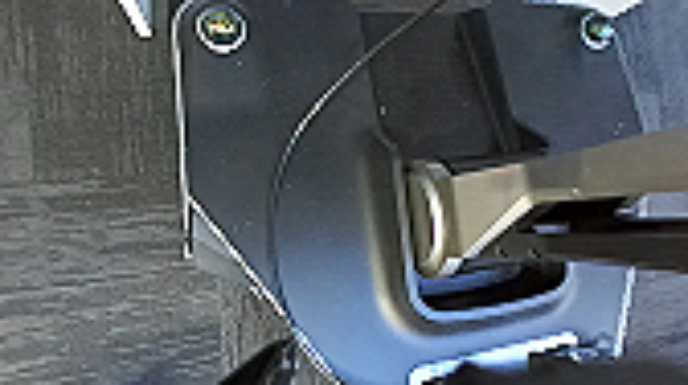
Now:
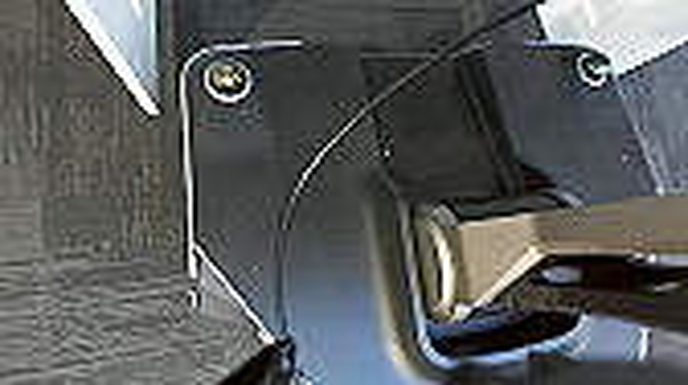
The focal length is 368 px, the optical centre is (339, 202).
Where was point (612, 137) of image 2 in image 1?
[610, 101]
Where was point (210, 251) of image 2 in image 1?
[206, 206]
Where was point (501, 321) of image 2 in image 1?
[489, 280]
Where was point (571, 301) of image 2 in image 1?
[557, 248]
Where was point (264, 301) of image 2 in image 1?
[256, 250]
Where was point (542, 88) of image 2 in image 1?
[543, 49]
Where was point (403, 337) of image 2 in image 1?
[391, 288]
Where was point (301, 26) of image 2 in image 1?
out of view
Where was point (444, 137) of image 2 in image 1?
[441, 96]
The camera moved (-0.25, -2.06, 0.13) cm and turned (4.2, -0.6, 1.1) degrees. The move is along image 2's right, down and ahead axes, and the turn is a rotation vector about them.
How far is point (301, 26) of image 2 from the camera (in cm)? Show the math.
In image 1: out of view, so can't triangulate
Estimated depth ≈ 77.0 cm
